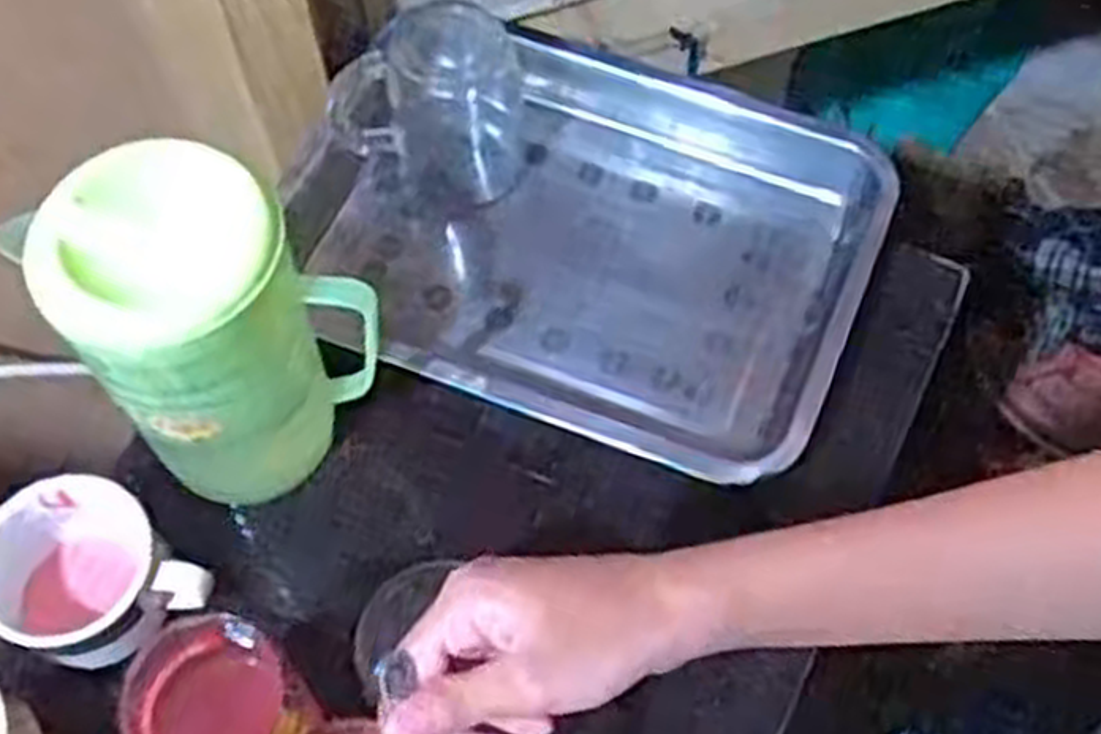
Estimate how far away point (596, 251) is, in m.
0.73
